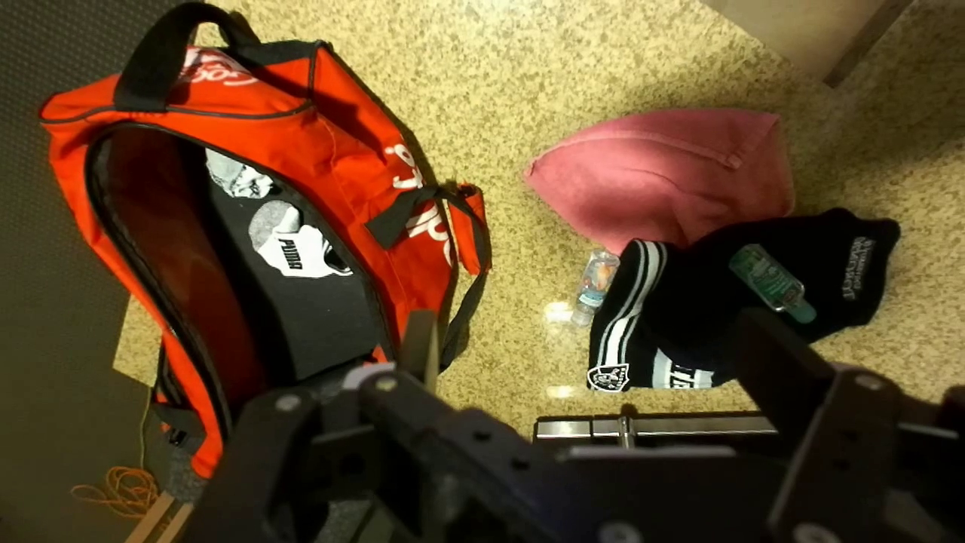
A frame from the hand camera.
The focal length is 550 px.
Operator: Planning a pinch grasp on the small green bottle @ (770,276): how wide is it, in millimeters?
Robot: 40
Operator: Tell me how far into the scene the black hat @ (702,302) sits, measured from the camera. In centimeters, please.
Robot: 62.2
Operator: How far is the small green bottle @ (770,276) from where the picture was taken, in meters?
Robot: 0.588
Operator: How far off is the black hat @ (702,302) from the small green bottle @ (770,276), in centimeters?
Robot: 7.4
